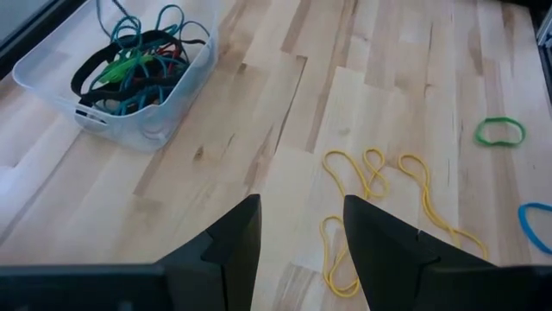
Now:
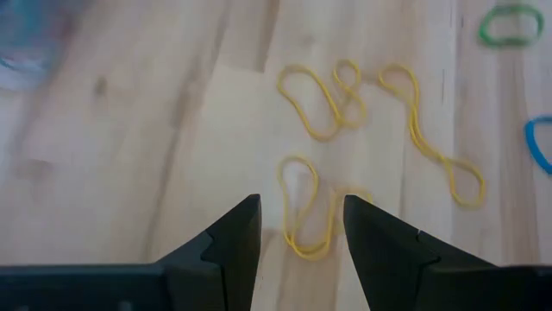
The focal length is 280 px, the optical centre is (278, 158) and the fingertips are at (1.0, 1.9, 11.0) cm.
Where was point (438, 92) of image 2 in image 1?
[445, 176]
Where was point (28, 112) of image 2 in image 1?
[152, 167]
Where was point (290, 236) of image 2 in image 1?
[329, 277]
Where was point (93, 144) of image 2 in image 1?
[190, 193]
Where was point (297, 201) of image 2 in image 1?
[334, 250]
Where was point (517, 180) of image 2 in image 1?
[514, 252]
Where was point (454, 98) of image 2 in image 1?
[457, 181]
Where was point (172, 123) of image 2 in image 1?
[246, 182]
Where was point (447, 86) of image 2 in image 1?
[451, 173]
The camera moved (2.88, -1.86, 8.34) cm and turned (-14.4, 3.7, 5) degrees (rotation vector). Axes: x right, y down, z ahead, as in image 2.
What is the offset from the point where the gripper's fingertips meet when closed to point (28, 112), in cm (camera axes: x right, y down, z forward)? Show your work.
Match in image 1: (152, 167)
Lens distortion: small
Without the rotation = (152, 167) rotated by (14.4, -3.7, -5) degrees = (125, 107)
Shift in x = 125 - 28 = 97 px
Pixels from centre = 125 - 278 = -153 px
Depth = (focal length * move right - pixels from centre * move ahead) / shift = (280 * 2.88 - (-153) * 8.34) / 97 = (806.4 - (-1276.02)) / 97 = 2082.42 / 97 = 21.5 cm
Right of the camera: about -19.4 cm
Down from the camera: about -3.5 cm
Offset = (right, down, depth) - fingertips = (-19.4, -3.5, 21.5) - (1.0, 1.9, 11.0) = (-20.4, -5.4, 10.5) cm
If I closed now, would that point be between the fingertips? no
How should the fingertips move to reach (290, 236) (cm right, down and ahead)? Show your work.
Match in image 1: (329, 277)
Lens distortion: small
Without the rotation = (329, 277) rotated by (14.4, -3.7, -5) degrees = (314, 196)
Shift in y = 196 - 236 = -40 px
Pixels from centre = 196 - 158 = 38 px
Depth = (focal length * move down - pixels from centre * move ahead) / shift = (280 * (-1.86) - 38 * 8.34) / (-40) = (-520.8 - 316.92) / (-40) = -837.72 / (-40) = 20.9 cm
Right of the camera = (x - centre x) * depth / focal length = (290 - 278) * 20.9 / 280 = 0.9 cm
Down from the camera = (y - centre y) * depth / focal length = (236 - 158) * 20.9 / 280 = 5.8 cm
Offset = (right, down, depth) - fingertips = (0.9, 5.8, 20.9) - (1.0, 1.9, 11.0) = (-0.1, 3.9, 9.9) cm
If I closed now, would that point be between the fingertips? no
